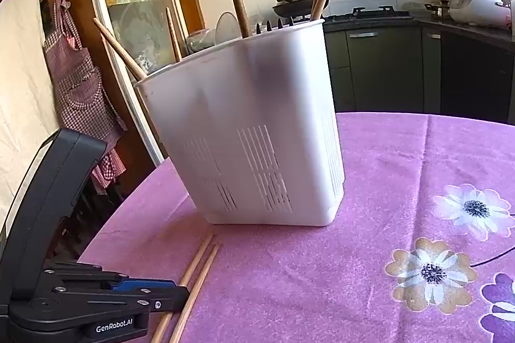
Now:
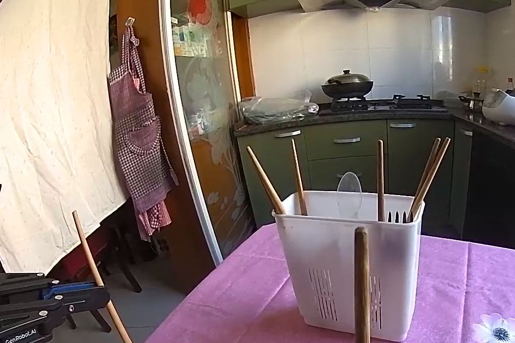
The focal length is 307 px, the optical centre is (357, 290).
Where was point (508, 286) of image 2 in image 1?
[482, 155]
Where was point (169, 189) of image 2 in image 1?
[118, 137]
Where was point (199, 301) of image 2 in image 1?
[111, 228]
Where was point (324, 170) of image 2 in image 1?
hidden
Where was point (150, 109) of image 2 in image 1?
[87, 62]
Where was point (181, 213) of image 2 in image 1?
[135, 159]
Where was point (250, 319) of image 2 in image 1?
[153, 233]
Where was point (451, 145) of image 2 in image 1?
[419, 52]
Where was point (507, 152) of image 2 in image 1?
[479, 47]
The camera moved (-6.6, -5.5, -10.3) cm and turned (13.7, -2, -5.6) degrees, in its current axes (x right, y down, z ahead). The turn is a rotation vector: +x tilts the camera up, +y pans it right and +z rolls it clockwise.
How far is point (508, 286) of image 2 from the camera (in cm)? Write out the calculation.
Same point in image 1: (482, 155)
Lens distortion: too large to triangulate
Depth ≈ 41.6 cm
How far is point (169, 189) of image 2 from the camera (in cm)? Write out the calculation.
Same point in image 1: (118, 137)
Lens distortion: too large to triangulate
Depth ≈ 115.2 cm
